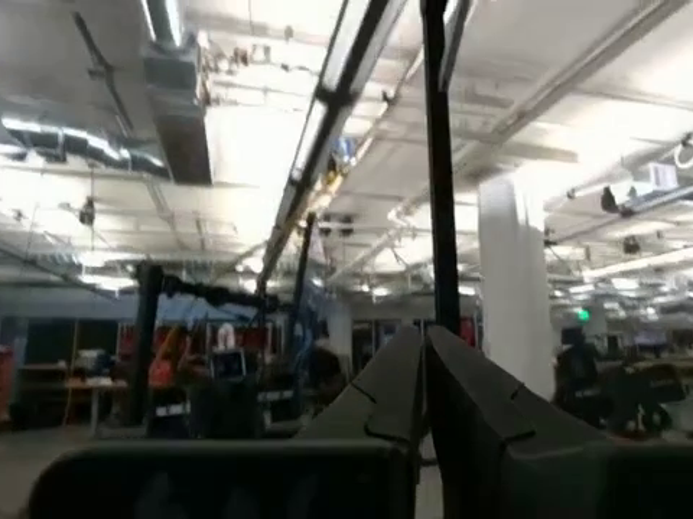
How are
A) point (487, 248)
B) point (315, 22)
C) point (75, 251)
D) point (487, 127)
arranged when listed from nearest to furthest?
point (315, 22), point (487, 127), point (487, 248), point (75, 251)

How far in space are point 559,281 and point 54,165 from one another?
4.696 metres

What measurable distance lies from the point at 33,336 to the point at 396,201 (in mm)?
4086

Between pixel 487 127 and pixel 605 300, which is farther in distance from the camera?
pixel 605 300

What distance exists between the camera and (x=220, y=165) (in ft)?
13.000

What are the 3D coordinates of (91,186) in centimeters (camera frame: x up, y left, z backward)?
(64.8, 226.1, -431.4)

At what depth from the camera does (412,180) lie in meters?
3.953

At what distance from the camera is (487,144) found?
3.177m

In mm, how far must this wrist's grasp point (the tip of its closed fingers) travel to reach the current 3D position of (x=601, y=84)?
3051

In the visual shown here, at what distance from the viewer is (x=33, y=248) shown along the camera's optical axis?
5.273 meters

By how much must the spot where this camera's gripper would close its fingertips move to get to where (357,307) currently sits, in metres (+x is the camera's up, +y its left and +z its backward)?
(-0.491, -0.104, -4.836)

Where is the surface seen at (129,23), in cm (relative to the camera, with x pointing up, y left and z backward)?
(132.5, 121.5, -270.7)

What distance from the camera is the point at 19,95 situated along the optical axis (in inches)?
131.37

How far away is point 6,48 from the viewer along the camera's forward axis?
2.963 metres

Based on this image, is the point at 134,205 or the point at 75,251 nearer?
the point at 134,205

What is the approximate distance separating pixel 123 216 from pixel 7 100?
1.554 meters

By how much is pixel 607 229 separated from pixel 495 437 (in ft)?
16.061

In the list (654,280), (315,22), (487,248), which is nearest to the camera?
(315,22)

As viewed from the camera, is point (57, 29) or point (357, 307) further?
point (357, 307)

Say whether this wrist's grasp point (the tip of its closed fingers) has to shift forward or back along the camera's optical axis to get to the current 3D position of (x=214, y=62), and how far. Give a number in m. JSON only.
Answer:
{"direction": "forward", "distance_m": 2.817}

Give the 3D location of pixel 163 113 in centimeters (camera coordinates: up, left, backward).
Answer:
(97.6, 121.1, -320.4)

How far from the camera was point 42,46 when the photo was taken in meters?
2.940

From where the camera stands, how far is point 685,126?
9.371ft

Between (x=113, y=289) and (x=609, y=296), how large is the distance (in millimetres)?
5363

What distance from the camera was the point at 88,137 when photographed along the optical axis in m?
3.682

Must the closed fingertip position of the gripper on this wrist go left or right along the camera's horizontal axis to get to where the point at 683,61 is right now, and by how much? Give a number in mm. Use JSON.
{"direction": "right", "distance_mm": 1784}

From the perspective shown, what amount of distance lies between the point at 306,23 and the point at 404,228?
2440 millimetres
